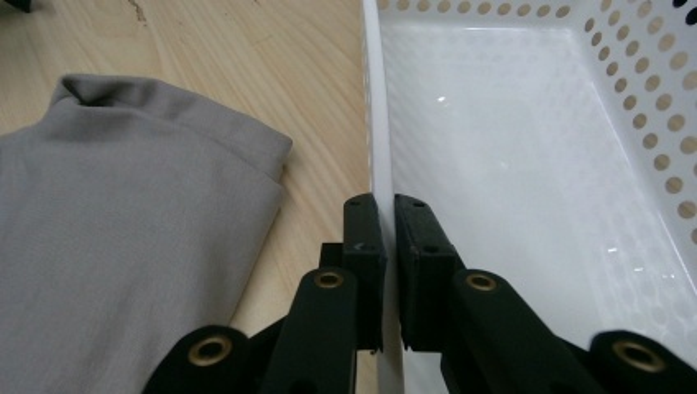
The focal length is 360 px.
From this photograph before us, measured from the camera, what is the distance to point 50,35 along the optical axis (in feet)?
0.850

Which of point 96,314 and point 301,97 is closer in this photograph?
point 96,314

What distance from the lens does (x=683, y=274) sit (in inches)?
7.07

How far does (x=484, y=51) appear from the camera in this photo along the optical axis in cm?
24.8

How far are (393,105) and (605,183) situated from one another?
0.430ft

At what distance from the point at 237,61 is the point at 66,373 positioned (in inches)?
7.80

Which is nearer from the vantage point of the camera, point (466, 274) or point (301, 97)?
point (466, 274)

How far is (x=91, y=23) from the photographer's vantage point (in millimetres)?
264

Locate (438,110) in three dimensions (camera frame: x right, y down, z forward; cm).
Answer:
(5.7, -5.4, 22.5)

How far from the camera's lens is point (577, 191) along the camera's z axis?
0.202 meters

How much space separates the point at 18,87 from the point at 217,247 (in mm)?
203

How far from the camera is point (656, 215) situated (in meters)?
0.194

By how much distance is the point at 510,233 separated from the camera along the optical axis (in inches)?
7.51

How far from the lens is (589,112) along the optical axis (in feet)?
0.741

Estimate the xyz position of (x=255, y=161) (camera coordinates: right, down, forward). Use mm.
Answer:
(-46, -18, 180)

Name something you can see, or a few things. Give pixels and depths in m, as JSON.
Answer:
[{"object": "white basket", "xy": [526, 164], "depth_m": 0.209}, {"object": "cloth", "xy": [124, 238], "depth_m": 0.149}]

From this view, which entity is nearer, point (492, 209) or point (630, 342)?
point (630, 342)

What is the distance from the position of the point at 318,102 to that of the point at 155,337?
15.7cm
